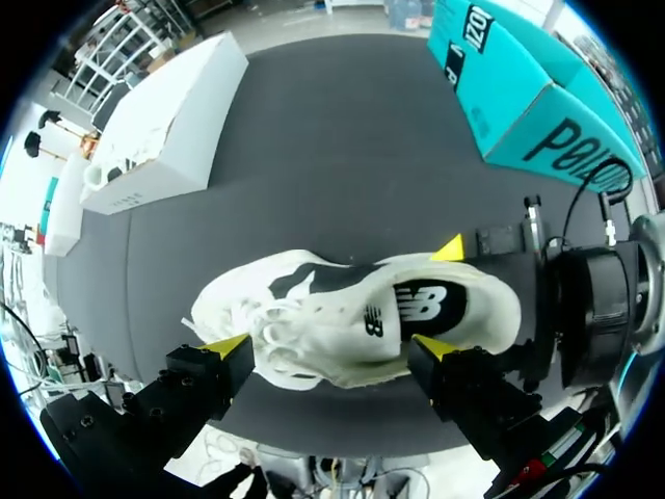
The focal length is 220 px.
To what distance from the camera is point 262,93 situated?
0.867 feet

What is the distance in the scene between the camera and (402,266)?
138mm

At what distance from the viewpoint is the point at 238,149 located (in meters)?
0.257

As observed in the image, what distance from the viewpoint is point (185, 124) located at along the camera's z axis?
7.31 inches

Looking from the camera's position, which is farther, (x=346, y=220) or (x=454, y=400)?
(x=346, y=220)

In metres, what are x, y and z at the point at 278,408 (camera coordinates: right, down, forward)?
(-0.069, 0.188, 0.218)

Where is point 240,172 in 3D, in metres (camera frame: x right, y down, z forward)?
(-0.122, -0.109, 0.252)

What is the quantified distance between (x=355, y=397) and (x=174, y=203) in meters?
0.367

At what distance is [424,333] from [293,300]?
0.116 meters

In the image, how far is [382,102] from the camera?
237mm

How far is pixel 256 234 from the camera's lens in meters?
0.240

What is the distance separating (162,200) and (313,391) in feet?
1.185

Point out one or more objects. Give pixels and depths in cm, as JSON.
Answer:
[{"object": "shoe", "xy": [343, 322], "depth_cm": 12.9}]

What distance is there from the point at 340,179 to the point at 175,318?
0.973 ft

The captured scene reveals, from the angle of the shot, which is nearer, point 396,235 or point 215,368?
point 215,368

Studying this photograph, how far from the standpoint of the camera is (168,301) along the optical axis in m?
0.252

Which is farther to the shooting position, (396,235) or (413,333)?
(396,235)

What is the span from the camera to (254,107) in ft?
0.861
